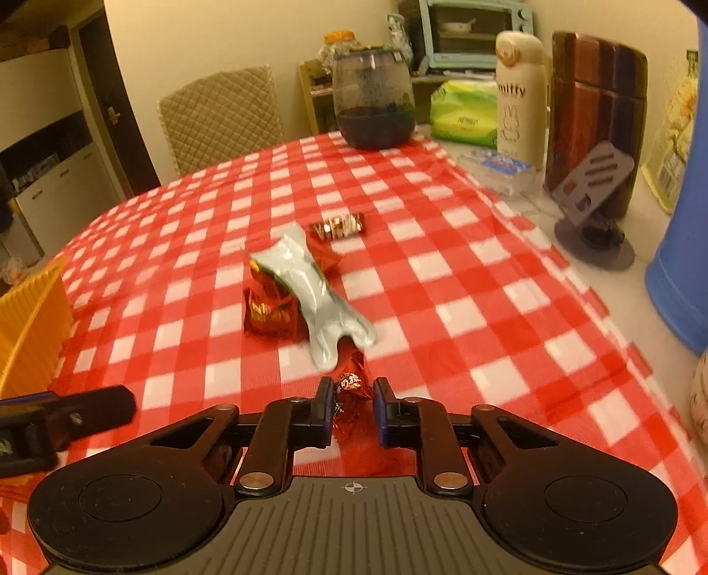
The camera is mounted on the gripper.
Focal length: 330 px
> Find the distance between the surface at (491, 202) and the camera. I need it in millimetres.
302
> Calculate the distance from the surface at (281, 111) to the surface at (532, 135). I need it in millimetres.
1154
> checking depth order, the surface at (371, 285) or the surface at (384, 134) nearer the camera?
surface at (371, 285)
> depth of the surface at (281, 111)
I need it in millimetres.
1179
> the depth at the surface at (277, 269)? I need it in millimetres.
220
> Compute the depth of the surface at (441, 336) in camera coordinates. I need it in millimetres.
207
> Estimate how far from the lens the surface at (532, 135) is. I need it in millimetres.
336
